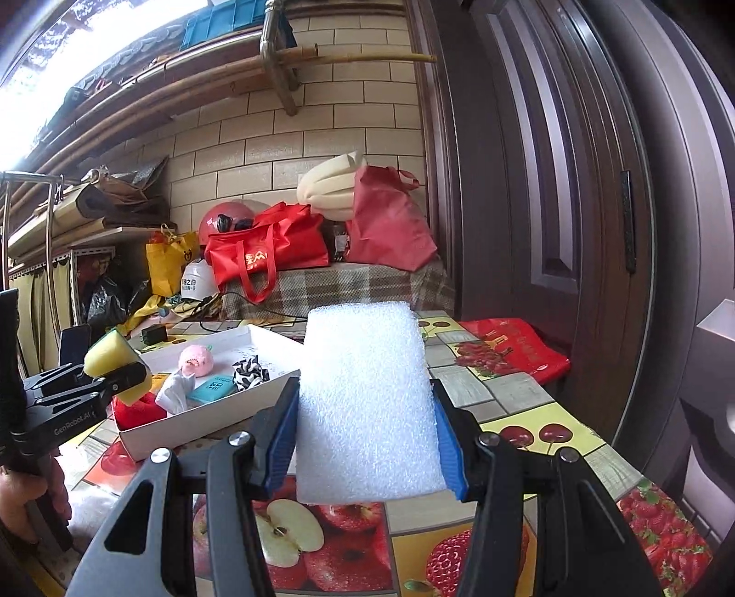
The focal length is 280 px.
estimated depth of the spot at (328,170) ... 82.7 cm.
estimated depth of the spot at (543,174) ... 57.8 cm.
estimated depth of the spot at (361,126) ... 104.5 cm.
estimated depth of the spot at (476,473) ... 6.5 cm.
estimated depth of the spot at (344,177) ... 83.3 cm.
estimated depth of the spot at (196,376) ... 38.5 cm.
